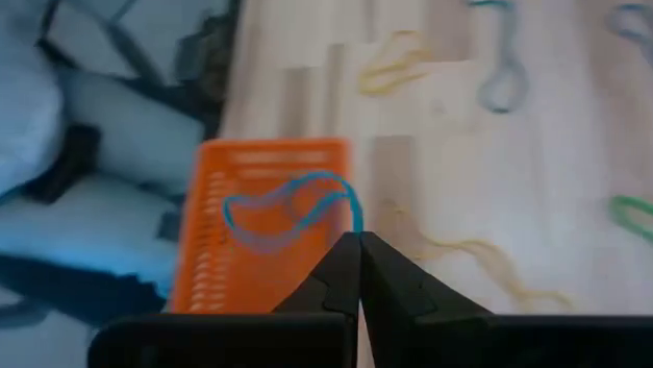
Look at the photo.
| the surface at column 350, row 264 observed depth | 0.081 meters |
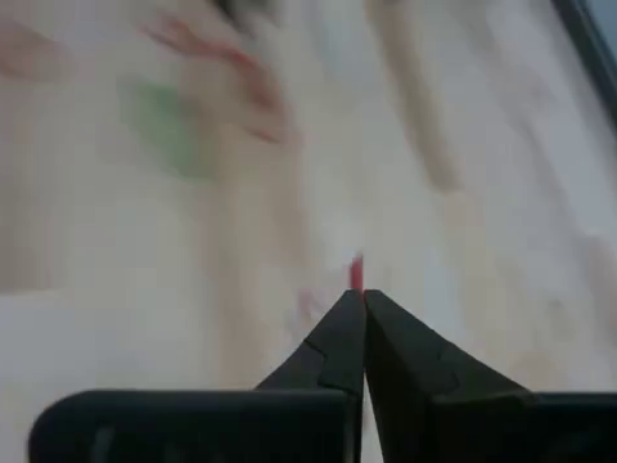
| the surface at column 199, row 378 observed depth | 0.238 meters |
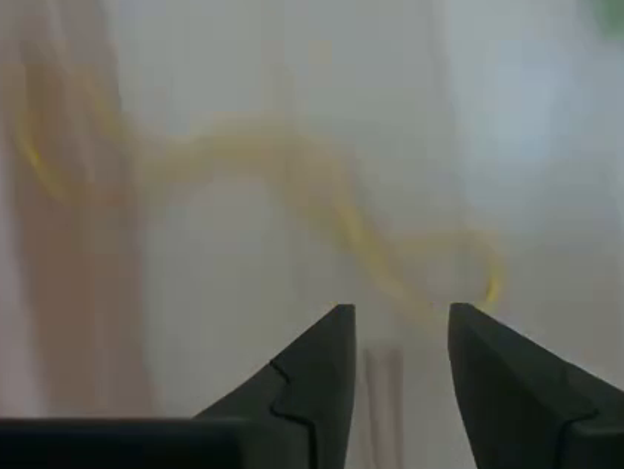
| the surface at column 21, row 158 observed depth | 0.156 meters |
